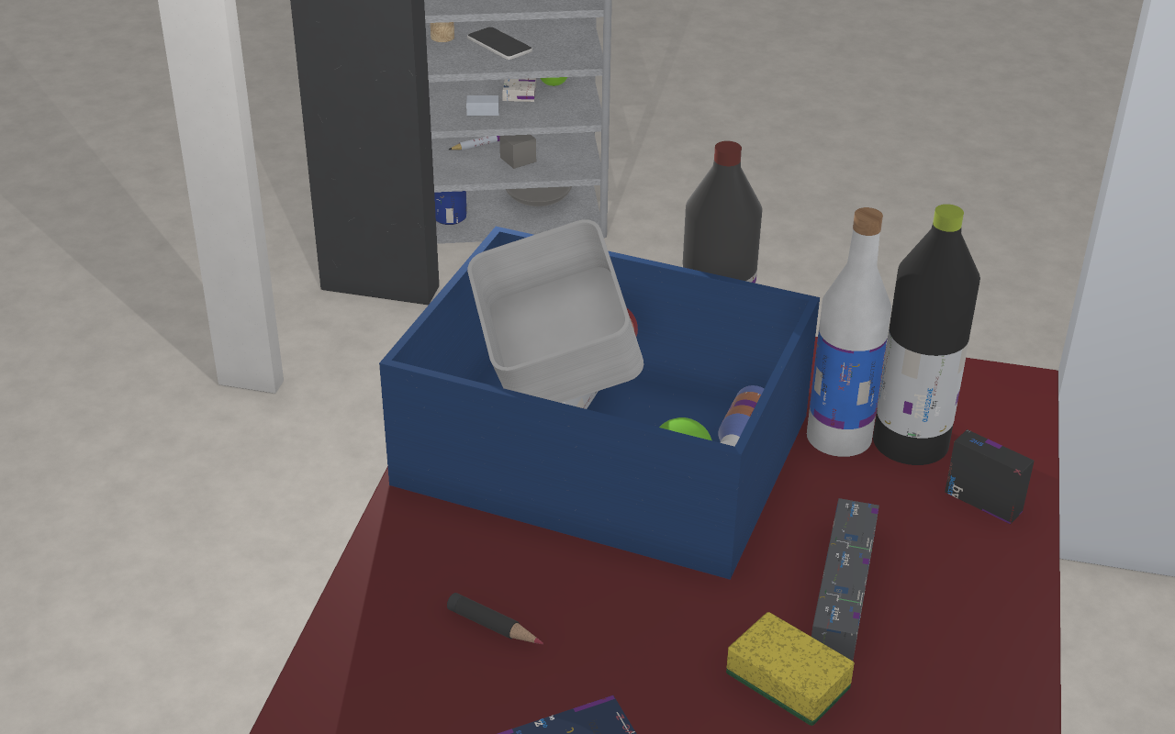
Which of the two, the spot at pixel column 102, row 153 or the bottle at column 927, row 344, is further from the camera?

spot at pixel column 102, row 153

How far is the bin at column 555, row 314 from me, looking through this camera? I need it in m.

1.81

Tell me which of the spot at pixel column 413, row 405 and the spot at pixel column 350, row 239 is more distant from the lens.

spot at pixel column 350, row 239

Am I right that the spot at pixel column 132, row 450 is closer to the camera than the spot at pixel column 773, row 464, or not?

no

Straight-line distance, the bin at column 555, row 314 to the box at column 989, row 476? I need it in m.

0.51

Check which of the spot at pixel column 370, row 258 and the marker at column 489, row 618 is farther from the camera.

spot at pixel column 370, row 258

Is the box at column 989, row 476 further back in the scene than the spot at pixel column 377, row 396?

no

